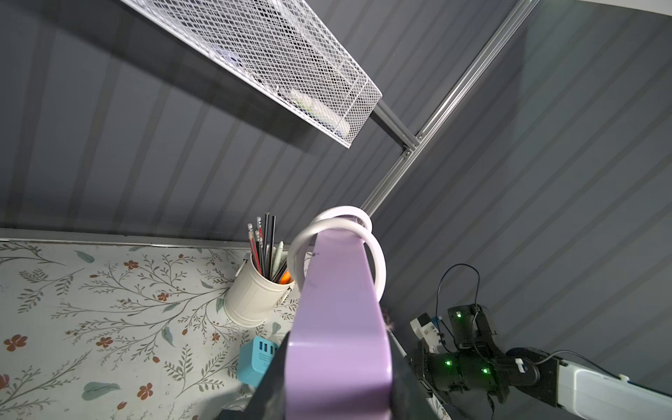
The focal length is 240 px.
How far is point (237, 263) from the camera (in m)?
0.541
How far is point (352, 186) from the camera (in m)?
0.751
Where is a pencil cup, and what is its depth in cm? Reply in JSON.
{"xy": [253, 296], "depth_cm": 40.9}
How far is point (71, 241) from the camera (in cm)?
36.7
